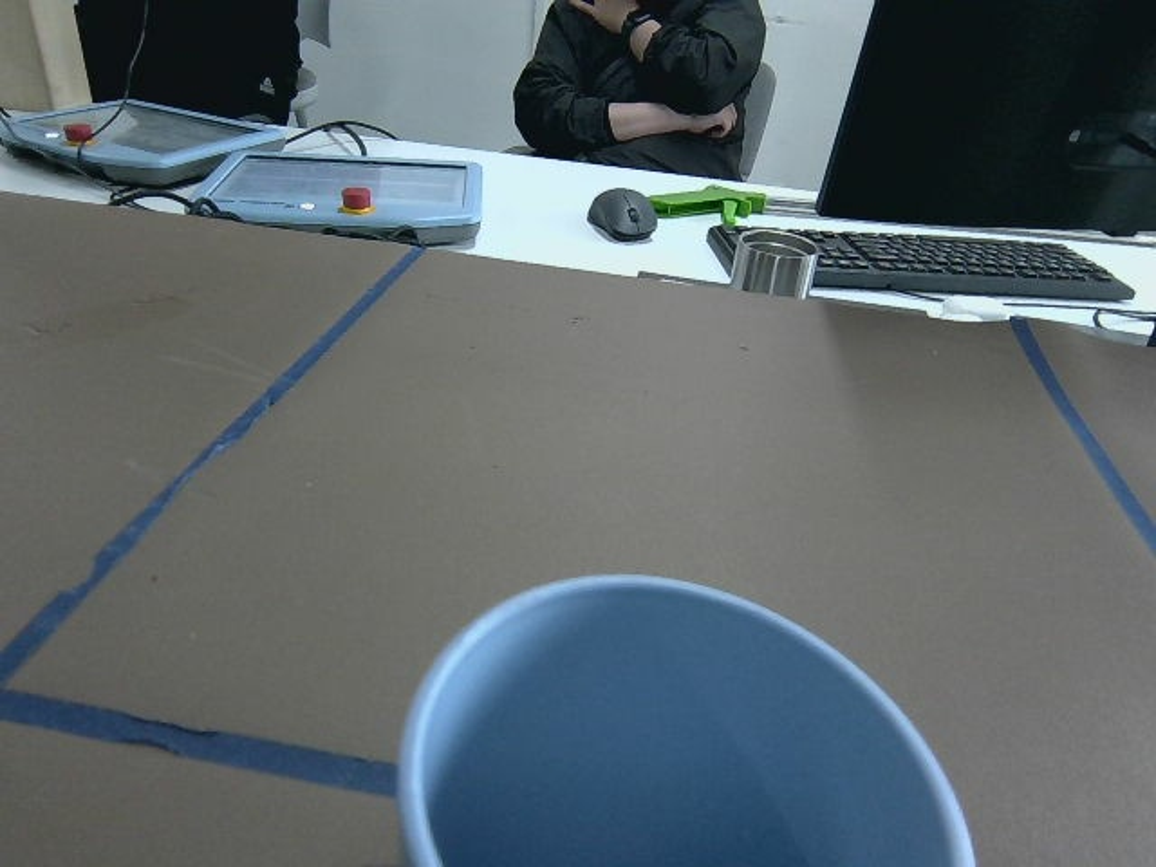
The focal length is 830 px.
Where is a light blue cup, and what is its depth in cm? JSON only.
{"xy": [616, 721], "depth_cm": 15.1}
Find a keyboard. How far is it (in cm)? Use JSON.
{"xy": [857, 261], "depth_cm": 88.0}
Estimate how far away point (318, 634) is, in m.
0.273
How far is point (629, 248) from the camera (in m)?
0.908
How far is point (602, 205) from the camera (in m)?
0.958
